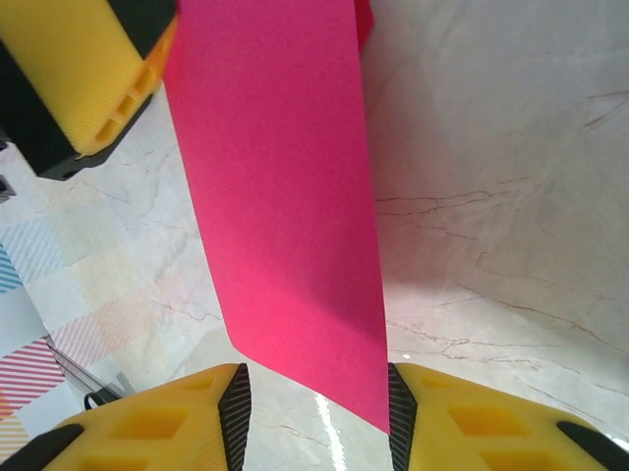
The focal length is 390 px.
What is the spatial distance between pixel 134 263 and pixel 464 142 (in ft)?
0.714

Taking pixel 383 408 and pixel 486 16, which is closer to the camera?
pixel 486 16

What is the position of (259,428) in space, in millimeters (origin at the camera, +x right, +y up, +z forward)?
(-29, -111, 222)

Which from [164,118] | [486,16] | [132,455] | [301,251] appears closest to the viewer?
[132,455]

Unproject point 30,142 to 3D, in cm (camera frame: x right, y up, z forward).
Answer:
(-9.2, 3.1, 12.6)

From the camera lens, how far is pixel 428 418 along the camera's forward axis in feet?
0.209

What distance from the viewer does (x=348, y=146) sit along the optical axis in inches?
3.98

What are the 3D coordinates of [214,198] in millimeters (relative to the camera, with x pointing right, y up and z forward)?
(-36, 15, 147)

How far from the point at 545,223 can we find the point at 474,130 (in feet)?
0.086

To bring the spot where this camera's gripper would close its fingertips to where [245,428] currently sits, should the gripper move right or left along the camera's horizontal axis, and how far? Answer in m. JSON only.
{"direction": "left", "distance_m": 0.017}

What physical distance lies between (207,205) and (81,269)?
23.4 cm

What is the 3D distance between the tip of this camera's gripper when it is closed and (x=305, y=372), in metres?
0.068

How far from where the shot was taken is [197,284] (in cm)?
20.1

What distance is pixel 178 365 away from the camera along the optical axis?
266mm

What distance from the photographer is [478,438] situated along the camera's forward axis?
0.190 feet

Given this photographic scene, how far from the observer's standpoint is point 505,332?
101 mm

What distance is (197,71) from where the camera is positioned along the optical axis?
12.8cm

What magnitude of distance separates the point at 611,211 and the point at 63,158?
15.5cm

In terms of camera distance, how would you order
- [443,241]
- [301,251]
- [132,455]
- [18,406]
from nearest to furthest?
[132,455] → [443,241] → [301,251] → [18,406]

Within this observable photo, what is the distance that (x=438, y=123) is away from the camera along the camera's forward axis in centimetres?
9.1

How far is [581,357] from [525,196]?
0.042m

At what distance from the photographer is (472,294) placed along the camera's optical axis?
103mm

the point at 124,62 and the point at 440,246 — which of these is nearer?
the point at 440,246

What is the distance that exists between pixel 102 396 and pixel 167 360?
0.238 m

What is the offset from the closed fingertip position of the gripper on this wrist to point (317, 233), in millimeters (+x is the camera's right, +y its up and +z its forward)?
(1, 36, 25)

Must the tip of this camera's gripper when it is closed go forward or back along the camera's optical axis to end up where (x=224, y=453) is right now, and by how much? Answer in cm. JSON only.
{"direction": "back", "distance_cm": 1.8}

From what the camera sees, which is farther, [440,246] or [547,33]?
[440,246]
